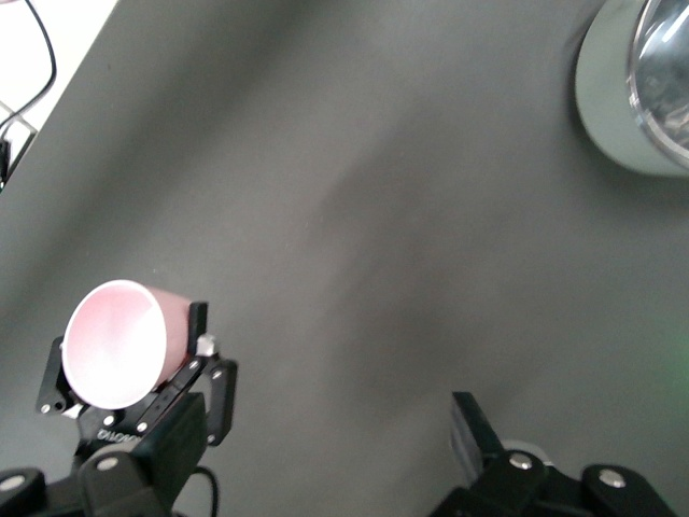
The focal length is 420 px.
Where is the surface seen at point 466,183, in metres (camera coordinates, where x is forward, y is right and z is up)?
(0.564, 0.161, 0.104)

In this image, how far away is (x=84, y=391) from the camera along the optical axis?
268 mm

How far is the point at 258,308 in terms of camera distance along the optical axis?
63.3 centimetres

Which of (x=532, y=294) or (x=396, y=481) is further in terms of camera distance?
(x=396, y=481)

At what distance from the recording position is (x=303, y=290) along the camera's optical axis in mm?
621

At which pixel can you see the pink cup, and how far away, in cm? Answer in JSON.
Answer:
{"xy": [116, 345], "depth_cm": 28.7}

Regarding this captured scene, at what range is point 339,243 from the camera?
59.9 cm

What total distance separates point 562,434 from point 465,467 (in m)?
0.644

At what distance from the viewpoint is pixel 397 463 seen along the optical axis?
0.686 m

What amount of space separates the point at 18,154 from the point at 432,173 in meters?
0.593

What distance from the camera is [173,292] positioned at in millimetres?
637

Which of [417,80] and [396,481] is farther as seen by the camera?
[396,481]

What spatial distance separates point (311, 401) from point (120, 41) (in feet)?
1.919

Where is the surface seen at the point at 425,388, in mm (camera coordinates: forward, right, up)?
(648, 122, -200)

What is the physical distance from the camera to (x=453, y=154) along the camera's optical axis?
0.556m

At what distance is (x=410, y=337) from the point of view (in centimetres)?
62.8

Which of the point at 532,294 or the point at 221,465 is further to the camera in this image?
the point at 221,465

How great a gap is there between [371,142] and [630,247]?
1.262 feet
